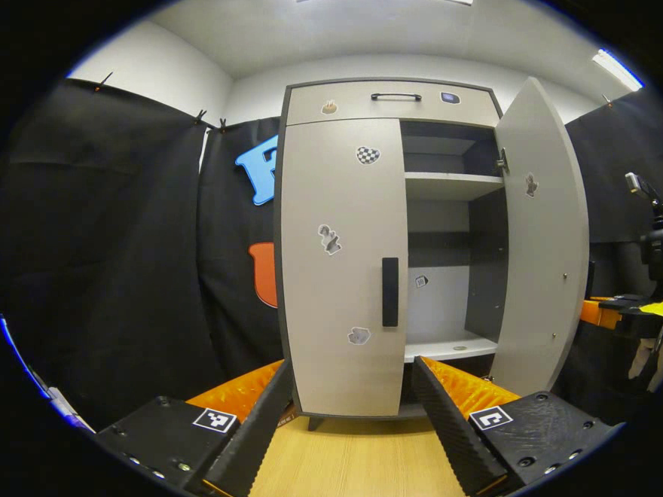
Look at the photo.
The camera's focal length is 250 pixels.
the handle located at (395, 94) distance from viewpoint:
0.411 metres
Distance (the shelves located at (453, 185), the handle located at (395, 94)):
0.269 metres
the spot at pixel (377, 339) depth (from camera):
0.438 metres
deeper object, the shelves located at (453, 185) vs the spot at pixel (258, 103):
The spot at pixel (258, 103)
point-to-point distance the spot at pixel (318, 279)–the spot at pixel (150, 281):
0.666 metres
depth offset the spot at pixel (494, 108) relative to the spot at pixel (548, 266):
0.118 metres
the spot at pixel (150, 281) distance from lens:
0.672 metres
